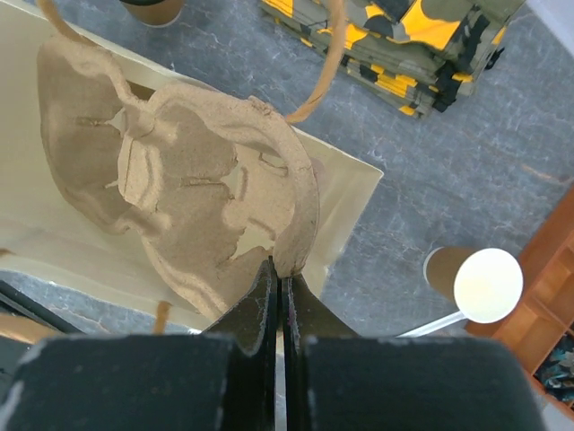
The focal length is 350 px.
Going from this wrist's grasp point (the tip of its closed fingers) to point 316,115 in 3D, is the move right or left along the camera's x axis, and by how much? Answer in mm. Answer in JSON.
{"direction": "right", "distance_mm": 41}

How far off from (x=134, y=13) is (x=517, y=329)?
0.648 meters

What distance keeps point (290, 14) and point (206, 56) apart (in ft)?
0.356

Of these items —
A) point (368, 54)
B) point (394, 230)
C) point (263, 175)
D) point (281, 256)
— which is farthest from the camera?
point (394, 230)

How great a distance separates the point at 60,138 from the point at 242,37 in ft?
0.915

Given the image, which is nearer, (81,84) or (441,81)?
(81,84)

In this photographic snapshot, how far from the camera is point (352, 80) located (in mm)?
449

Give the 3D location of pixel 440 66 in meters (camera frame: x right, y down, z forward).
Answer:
(0.189, -0.182, 0.423)

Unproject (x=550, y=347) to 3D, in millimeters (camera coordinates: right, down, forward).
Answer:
(366, 181, 479)

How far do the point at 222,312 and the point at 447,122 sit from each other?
438 mm

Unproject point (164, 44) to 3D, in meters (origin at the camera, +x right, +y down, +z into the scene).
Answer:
(-0.142, -0.202, 0.409)

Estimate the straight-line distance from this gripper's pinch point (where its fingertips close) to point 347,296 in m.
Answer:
0.349

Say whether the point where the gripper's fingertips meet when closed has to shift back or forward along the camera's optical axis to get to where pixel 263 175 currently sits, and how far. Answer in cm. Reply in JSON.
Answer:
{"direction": "forward", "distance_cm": 2.4}

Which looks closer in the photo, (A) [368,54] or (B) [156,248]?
(B) [156,248]

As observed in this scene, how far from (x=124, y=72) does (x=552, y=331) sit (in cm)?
60.3

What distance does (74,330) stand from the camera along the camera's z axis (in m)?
0.423

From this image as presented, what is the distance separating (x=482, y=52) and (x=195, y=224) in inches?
16.53

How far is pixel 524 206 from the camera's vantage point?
50.8cm

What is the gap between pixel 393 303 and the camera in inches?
19.22

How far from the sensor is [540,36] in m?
0.486

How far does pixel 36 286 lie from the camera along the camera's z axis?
16.19 inches

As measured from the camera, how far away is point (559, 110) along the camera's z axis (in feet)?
1.649

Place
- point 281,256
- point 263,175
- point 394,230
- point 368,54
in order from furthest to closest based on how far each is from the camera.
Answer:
point 394,230 > point 368,54 > point 263,175 > point 281,256

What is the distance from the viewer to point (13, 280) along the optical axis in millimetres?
407

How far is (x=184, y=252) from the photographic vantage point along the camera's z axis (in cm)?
18.2

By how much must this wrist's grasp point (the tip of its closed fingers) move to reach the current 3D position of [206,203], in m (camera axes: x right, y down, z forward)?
(-0.041, -0.028, 0.042)

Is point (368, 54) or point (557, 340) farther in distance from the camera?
point (557, 340)
